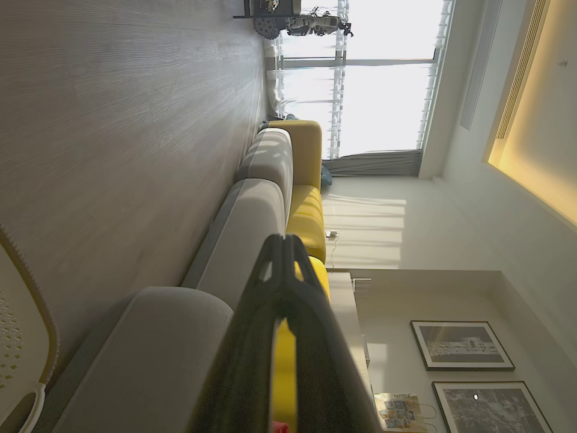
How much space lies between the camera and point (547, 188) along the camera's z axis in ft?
8.590

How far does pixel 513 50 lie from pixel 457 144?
4.205 feet

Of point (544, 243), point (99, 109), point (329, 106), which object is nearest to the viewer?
point (99, 109)

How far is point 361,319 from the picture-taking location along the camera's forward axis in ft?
7.888

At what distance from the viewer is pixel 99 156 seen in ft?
2.280

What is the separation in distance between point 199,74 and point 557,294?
118.51 inches

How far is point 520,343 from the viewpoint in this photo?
7.647 feet

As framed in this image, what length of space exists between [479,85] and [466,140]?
674 mm

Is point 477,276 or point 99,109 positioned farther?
point 477,276

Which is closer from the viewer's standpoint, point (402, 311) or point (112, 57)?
point (112, 57)

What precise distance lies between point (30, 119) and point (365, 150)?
4021 millimetres

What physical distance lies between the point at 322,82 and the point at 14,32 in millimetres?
3623

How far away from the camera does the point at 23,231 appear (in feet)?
1.669

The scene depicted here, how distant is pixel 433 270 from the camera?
2.561 m

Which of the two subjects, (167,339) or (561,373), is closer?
(167,339)

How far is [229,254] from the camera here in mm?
1191

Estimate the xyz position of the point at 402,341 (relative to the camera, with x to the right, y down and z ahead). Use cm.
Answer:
(87.5, 96.5, 226.5)

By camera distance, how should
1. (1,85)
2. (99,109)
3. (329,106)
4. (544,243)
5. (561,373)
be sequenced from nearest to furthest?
(1,85), (99,109), (561,373), (544,243), (329,106)

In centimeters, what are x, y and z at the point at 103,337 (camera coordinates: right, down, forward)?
(-35.7, 23.2, 56.4)

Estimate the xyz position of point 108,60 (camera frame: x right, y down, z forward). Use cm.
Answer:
(-45.1, -39.1, 71.2)

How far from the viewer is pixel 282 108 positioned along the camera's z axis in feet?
12.043

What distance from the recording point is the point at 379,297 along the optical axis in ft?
8.632

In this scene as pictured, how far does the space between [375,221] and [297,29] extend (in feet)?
6.938
